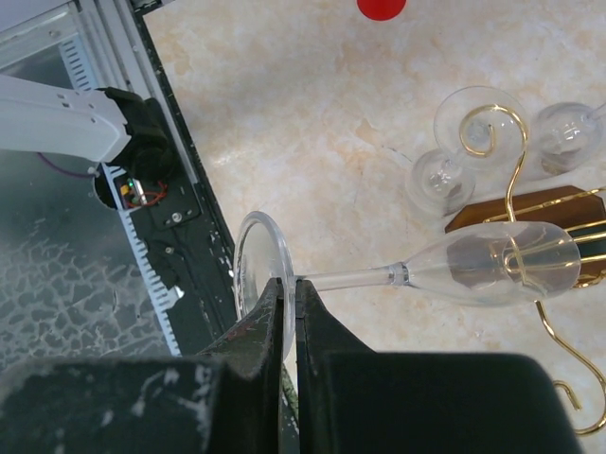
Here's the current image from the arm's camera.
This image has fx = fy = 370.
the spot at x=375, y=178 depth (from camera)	53.8 centimetres.
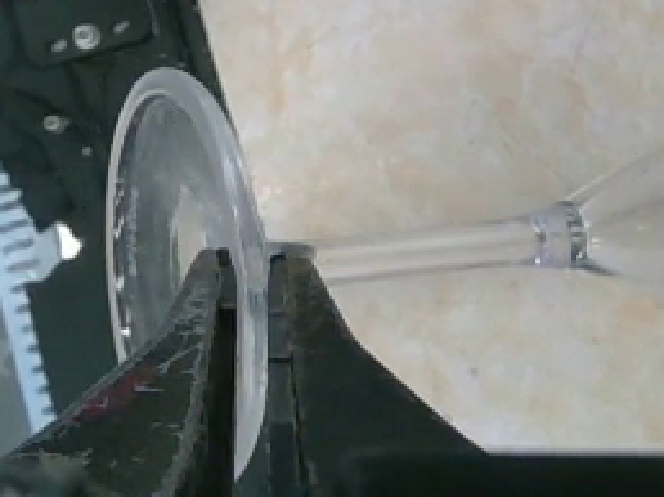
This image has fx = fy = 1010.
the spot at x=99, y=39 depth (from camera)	52.3 centimetres.
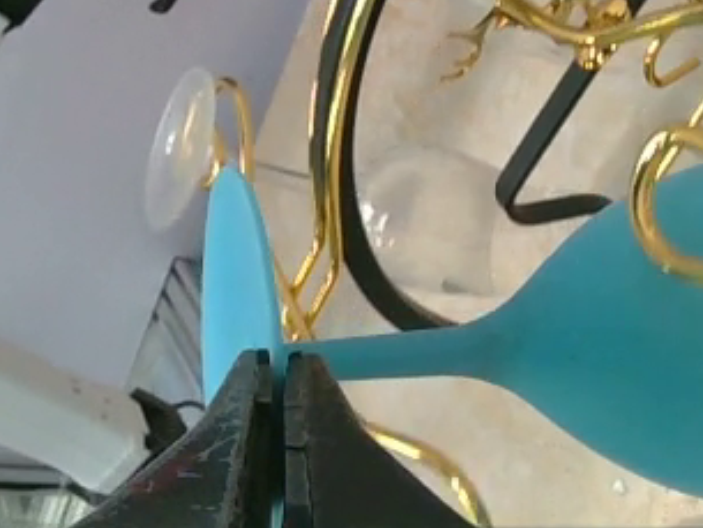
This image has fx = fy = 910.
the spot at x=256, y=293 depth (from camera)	14.5 centimetres.
